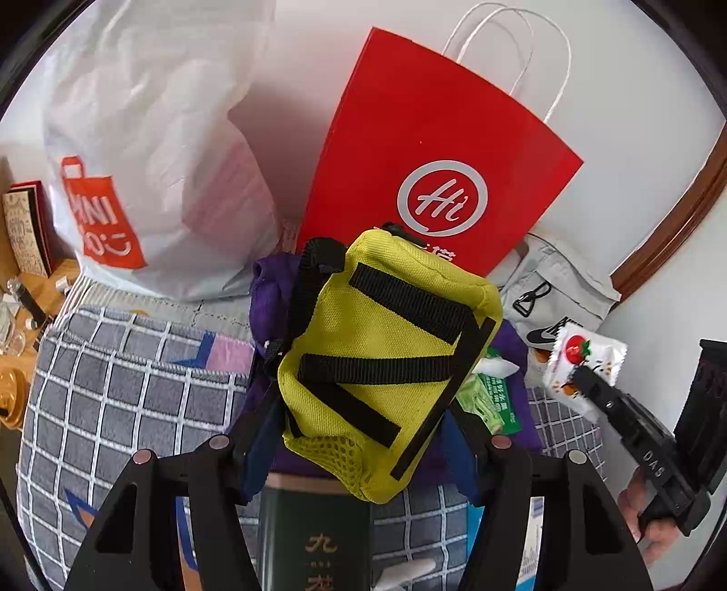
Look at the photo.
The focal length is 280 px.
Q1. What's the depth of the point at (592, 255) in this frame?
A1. 433 millimeters

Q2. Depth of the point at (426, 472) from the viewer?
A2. 217 millimeters

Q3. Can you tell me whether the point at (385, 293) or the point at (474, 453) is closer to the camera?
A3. the point at (474, 453)

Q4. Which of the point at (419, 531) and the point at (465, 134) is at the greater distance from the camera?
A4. the point at (419, 531)

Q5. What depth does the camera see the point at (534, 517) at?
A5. 191 millimeters

